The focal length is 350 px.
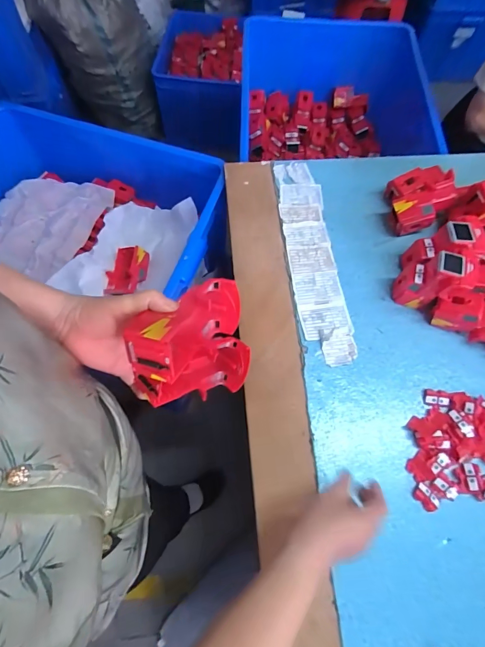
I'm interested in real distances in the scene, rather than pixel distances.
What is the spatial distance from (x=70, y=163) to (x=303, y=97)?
740mm

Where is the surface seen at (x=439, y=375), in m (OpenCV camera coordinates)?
(0.331, 0.087, 0.584)

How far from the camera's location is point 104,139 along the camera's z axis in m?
0.80

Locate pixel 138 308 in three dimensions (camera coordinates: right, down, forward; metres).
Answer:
(-0.105, -0.015, 0.352)

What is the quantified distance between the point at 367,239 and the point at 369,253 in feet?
0.11

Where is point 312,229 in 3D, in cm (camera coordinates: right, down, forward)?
(13.9, -18.7, 69.1)

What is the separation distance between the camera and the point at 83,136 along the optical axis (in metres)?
0.81

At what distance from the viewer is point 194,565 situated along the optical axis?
1.00 meters

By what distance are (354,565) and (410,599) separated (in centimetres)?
7.8

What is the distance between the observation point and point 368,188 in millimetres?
743

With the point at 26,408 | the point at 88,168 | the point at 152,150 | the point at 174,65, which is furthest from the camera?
the point at 174,65

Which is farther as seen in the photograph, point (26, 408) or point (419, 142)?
point (419, 142)

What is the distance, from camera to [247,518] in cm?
103.2

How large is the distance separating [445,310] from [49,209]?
892 mm

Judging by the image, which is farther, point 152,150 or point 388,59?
point 388,59

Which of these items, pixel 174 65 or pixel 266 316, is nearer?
pixel 266 316

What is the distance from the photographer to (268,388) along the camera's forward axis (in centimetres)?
56.2

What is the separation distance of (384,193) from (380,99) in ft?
2.22

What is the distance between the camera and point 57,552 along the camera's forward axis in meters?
0.18

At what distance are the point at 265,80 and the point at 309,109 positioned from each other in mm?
233

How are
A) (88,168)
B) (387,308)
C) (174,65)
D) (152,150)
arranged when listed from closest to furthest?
(387,308)
(152,150)
(88,168)
(174,65)

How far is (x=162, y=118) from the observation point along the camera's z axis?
1.56 meters

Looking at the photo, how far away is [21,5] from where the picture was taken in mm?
1157
